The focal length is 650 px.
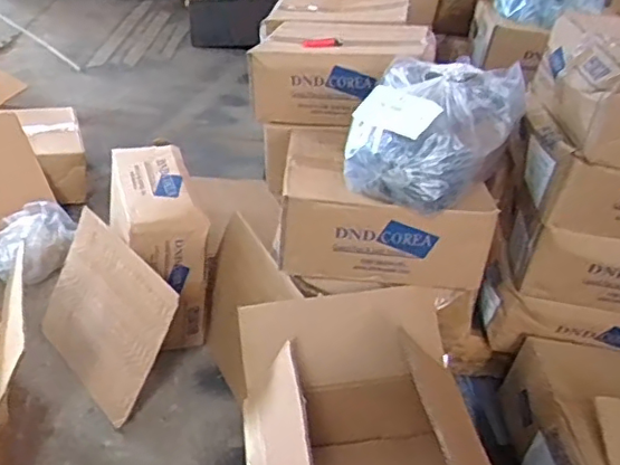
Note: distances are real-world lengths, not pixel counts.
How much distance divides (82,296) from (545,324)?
781 millimetres

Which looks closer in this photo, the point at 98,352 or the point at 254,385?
the point at 254,385

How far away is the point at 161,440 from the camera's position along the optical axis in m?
1.045

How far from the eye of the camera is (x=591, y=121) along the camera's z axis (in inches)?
36.78

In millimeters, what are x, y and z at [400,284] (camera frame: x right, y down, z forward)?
(139, 80, 1005)

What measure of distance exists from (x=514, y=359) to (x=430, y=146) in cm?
43.6

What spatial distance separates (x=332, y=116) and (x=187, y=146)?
40.52 inches

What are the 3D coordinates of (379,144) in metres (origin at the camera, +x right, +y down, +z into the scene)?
(0.098, -0.125, 0.925)

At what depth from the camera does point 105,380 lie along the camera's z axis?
1054 mm

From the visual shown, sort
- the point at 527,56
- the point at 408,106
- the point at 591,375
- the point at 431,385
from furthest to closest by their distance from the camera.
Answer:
the point at 527,56
the point at 591,375
the point at 408,106
the point at 431,385

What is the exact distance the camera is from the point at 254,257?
110.0 centimetres

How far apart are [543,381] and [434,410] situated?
1.217 ft

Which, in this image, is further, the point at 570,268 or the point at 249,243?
the point at 249,243

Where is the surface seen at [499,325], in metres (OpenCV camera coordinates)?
(0.313, 0.154, 1.086)

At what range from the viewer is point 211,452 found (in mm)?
1031

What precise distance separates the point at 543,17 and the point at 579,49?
2.176ft

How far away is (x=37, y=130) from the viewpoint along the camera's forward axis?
1.655m

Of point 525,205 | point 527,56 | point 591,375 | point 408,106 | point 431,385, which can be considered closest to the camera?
point 431,385

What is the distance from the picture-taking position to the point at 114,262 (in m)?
1.081

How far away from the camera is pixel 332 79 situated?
1.173m

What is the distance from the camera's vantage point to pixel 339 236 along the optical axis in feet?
3.218

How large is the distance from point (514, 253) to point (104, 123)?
1472mm

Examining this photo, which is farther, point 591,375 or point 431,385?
point 591,375
